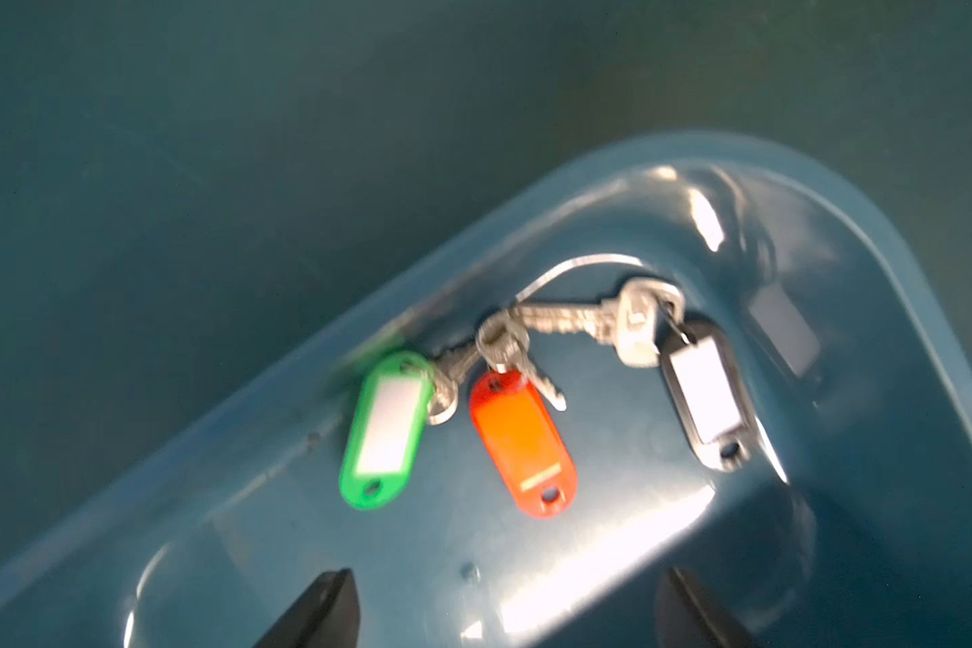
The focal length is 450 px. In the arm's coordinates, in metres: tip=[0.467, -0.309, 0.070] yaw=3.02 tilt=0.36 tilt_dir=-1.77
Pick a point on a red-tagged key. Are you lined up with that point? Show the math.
Red-tagged key: at (521, 448)
Where the gripper would land: (503, 470)
Offset right in the picture ≈ 0.006 m
Offset up in the picture ≈ 0.007 m
Picture right, in the arm's axes = (cos(yaw), sin(yaw)) = (cos(3.02), sin(3.02)) = (-0.993, 0.121)
Picture up, in the arm's axes = (-sin(yaw), cos(yaw)) = (-0.121, -0.993)
Move = offset right × picture right + offset up × picture up = 0.006 × (-0.993, 0.121) + 0.007 × (-0.121, -0.993) = (-0.007, -0.006) m
Target = tip + move = (0.467, -0.309) + (-0.007, -0.006) = (0.460, -0.315) m
Distance to move = √((-0.007)² + (-0.006)²) = 0.009 m
Lined up (within 0.02 m)? 0.009 < 0.02, so yes
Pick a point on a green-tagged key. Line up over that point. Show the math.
Green-tagged key: at (386, 428)
Where the gripper would land: (503, 470)
Offset right in the picture ≈ -0.033 m
Offset up in the picture ≈ 0.016 m
Picture right, in the arm's axes = (cos(yaw), sin(yaw)) = (cos(3.02), sin(3.02)) = (-0.993, 0.121)
Picture up, in the arm's axes = (-sin(yaw), cos(yaw)) = (-0.121, -0.993)
Move = offset right × picture right + offset up × picture up = -0.033 × (-0.993, 0.121) + 0.016 × (-0.121, -0.993) = (0.031, -0.020) m
Target = tip + move = (0.467, -0.309) + (0.031, -0.020) = (0.498, -0.329) m
Distance to move = √(0.031² + (-0.020)²) = 0.037 m
Already lined up (within 0.02 m)? 0.037 ≥ 0.02, so no
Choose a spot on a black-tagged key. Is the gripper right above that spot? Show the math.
Black-tagged key: at (704, 393)
Where the gripper would land: (503, 470)
Offset right in the picture ≈ 0.062 m
Offset up in the picture ≈ 0.023 m
Picture right, in the arm's axes = (cos(yaw), sin(yaw)) = (cos(3.02), sin(3.02)) = (-0.993, 0.121)
Picture up, in the arm's axes = (-sin(yaw), cos(yaw)) = (-0.121, -0.993)
Move = offset right × picture right + offset up × picture up = 0.062 × (-0.993, 0.121) + 0.023 × (-0.121, -0.993) = (-0.064, -0.015) m
Target = tip + move = (0.467, -0.309) + (-0.064, -0.015) = (0.403, -0.324) m
Distance to move = √((-0.064)² + (-0.015)²) = 0.066 m
Lined up (within 0.02 m)? 0.066 ≥ 0.02, so no
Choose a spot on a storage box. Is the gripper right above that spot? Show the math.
Storage box: at (912, 277)
Where the gripper would land: (503, 470)
Offset right in the picture ≈ 0.081 m
Offset up in the picture ≈ 0.057 m
Picture right, in the arm's axes = (cos(yaw), sin(yaw)) = (cos(3.02), sin(3.02)) = (-0.993, 0.121)
Picture up, in the arm's axes = (-sin(yaw), cos(yaw)) = (-0.121, -0.993)
Move = offset right × picture right + offset up × picture up = 0.081 × (-0.993, 0.121) + 0.057 × (-0.121, -0.993) = (-0.087, -0.047) m
Target = tip + move = (0.467, -0.309) + (-0.087, -0.047) = (0.380, -0.356) m
Distance to move = √((-0.087)² + (-0.047)²) = 0.099 m
Lined up (within 0.02 m)? 0.099 ≥ 0.02, so no
